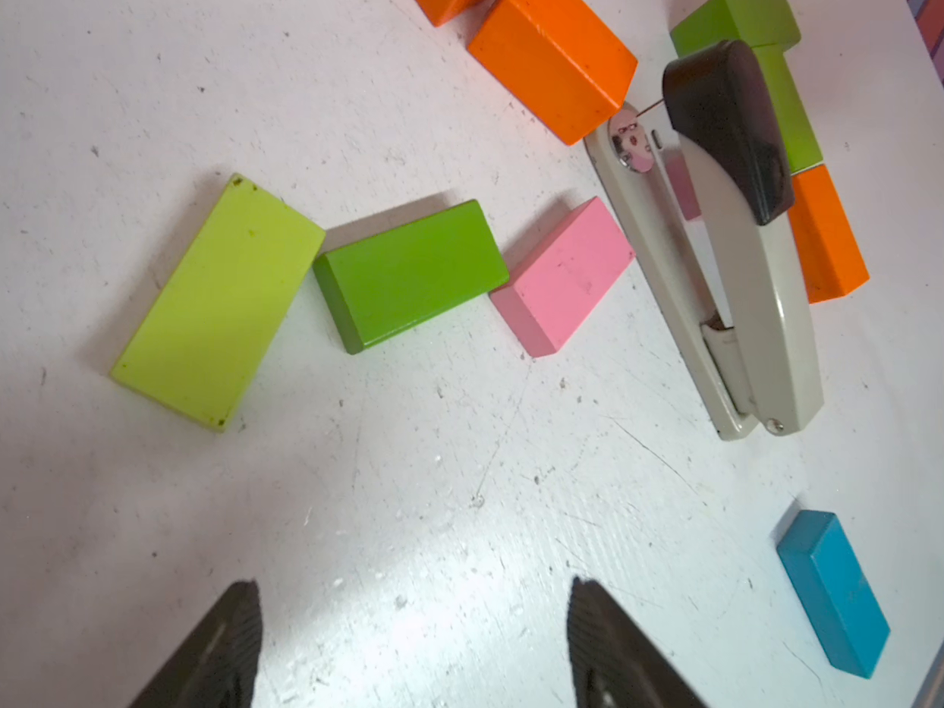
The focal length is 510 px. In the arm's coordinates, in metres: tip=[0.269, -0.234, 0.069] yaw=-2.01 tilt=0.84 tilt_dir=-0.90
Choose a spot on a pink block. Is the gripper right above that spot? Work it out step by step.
Pink block: at (572, 268)
Where the gripper would land: (323, 563)
Offset right in the picture ≈ 0.085 m
Offset up in the picture ≈ 0.091 m
Picture right, in the arm's axes = (cos(yaw), sin(yaw)) = (cos(-2.01), sin(-2.01)) = (-0.425, -0.905)
Picture up, in the arm's axes = (-sin(yaw), cos(yaw)) = (0.905, -0.425)
Move = offset right * picture right + offset up * picture up = 0.085 * (-0.425, -0.905) + 0.091 * (0.905, -0.425) = (0.046, -0.116) m
Goal = tip + move = (0.269, -0.234) + (0.046, -0.116) = (0.315, -0.350) m
Distance to move = sqrt(0.046^2 + (-0.116)^2) = 0.125 m
Lined up (within 0.02 m)? 0.125 >= 0.02, so no
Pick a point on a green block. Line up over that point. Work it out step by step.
Green block: at (193, 354)
Where the gripper would land: (323, 563)
Offset right in the picture ≈ -0.040 m
Offset up in the picture ≈ 0.051 m
Picture right, in the arm's axes = (cos(yaw), sin(yaw)) = (cos(-2.01), sin(-2.01)) = (-0.425, -0.905)
Picture up, in the arm's axes = (-sin(yaw), cos(yaw)) = (0.905, -0.425)
Move = offset right * picture right + offset up * picture up = -0.040 * (-0.425, -0.905) + 0.051 * (0.905, -0.425) = (0.063, 0.015) m
Goal = tip + move = (0.269, -0.234) + (0.063, 0.015) = (0.332, -0.219) m
Distance to move = sqrt(0.063^2 + 0.015^2) = 0.065 m
Already lined up (within 0.02 m)? 0.065 >= 0.02, so no
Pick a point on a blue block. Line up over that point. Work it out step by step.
Blue block: at (815, 549)
Where the gripper would land: (323, 563)
Offset right in the picture ≈ 0.213 m
Offset up in the picture ≈ -0.008 m, ignoring height (the point only appears above the landing spot because of the viewpoint)
Picture right, in the arm's axes = (cos(yaw), sin(yaw)) = (cos(-2.01), sin(-2.01)) = (-0.425, -0.905)
Picture up, in the arm's axes = (-sin(yaw), cos(yaw)) = (0.905, -0.425)
Move = offset right * picture right + offset up * picture up = 0.213 * (-0.425, -0.905) + (-0.008) * (0.905, -0.425) = (-0.098, -0.189) m
Goal = tip + move = (0.269, -0.234) + (-0.098, -0.189) = (0.171, -0.423) m
Distance to move = sqrt((-0.098)^2 + (-0.189)^2) = 0.213 m
Already lined up (within 0.02 m)? 0.213 >= 0.02, so no
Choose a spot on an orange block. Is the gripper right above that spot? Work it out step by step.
Orange block: at (547, 47)
Where the gripper would land: (323, 563)
Offset right in the picture ≈ 0.069 m
Offset up in the picture ≈ 0.165 m
Picture right, in the arm's axes = (cos(yaw), sin(yaw)) = (cos(-2.01), sin(-2.01)) = (-0.425, -0.905)
Picture up, in the arm's axes = (-sin(yaw), cos(yaw)) = (0.905, -0.425)
Move = offset right * picture right + offset up * picture up = 0.069 * (-0.425, -0.905) + 0.165 * (0.905, -0.425) = (0.120, -0.133) m
Goal = tip + move = (0.269, -0.234) + (0.120, -0.133) = (0.389, -0.367) m
Distance to move = sqrt(0.120^2 + (-0.133)^2) = 0.179 m
Lined up (within 0.02 m)? 0.179 >= 0.02, so no
